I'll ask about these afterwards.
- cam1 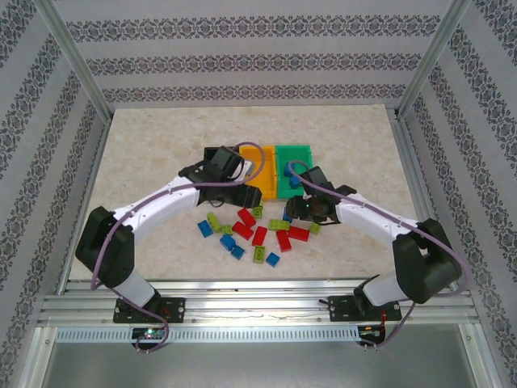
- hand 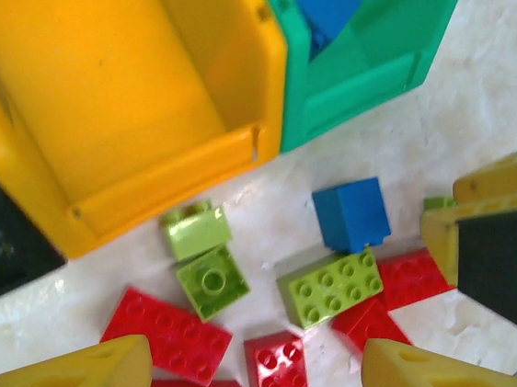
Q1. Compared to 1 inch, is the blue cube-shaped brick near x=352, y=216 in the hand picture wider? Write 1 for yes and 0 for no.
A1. 1

